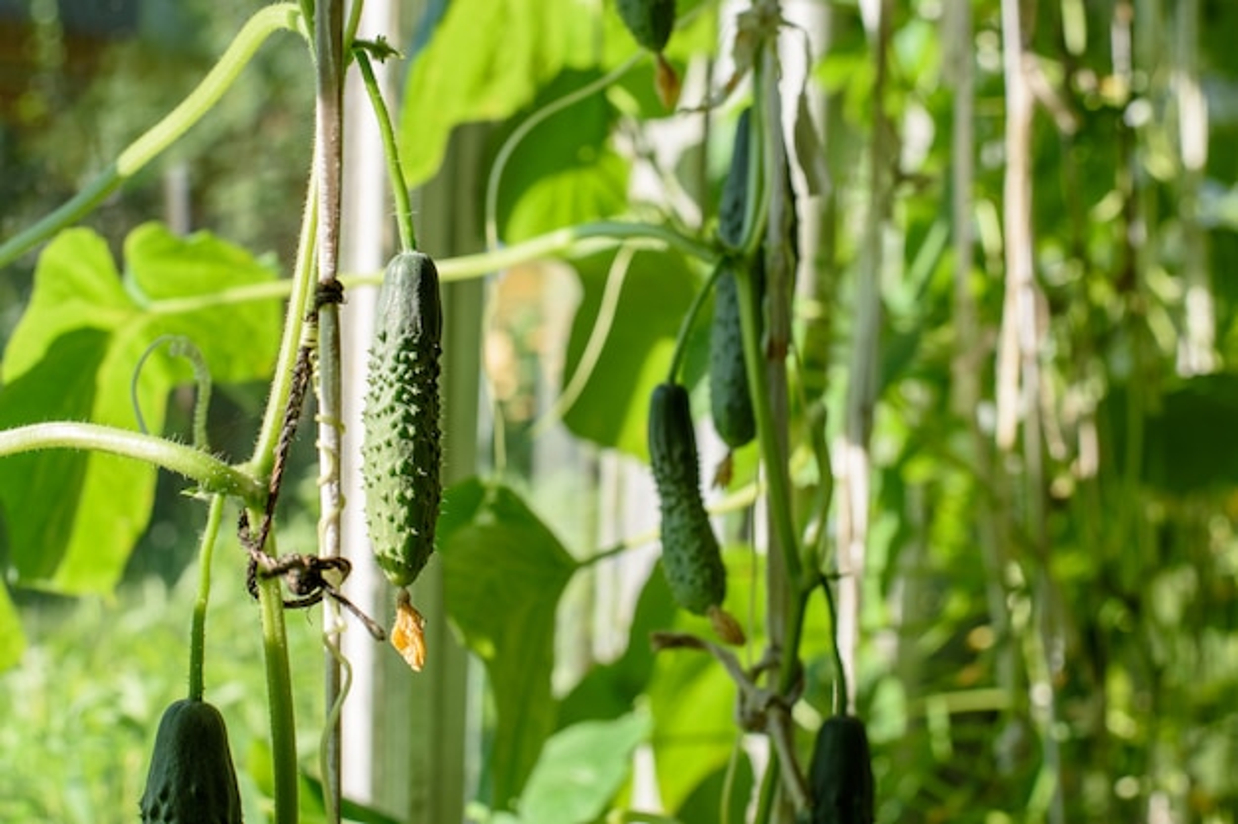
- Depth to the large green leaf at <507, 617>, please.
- Roughly 98.0 cm from the viewpoint.
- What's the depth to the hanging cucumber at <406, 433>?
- Its depth is about 58.0 cm.
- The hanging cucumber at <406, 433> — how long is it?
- I'd guess 10.3 cm.
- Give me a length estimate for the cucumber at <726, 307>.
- 11.8 cm, roughly.
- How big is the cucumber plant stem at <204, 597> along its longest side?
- My estimate is 5.3 cm.
